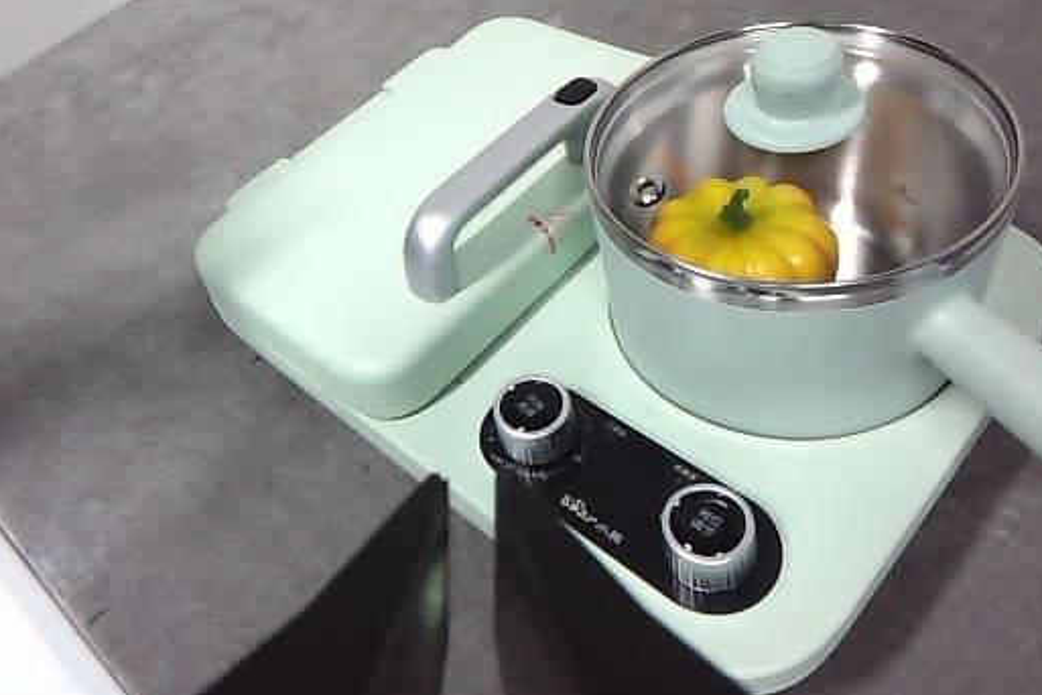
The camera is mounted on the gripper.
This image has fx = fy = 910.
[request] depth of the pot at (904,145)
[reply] 36.4 cm, roughly.
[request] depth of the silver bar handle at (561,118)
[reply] 42.2 cm, roughly.
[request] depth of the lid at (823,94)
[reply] 32.4 cm, roughly.
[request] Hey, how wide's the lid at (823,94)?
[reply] 10.1 cm, roughly.
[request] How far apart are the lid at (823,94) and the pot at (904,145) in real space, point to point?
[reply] 6.4 cm
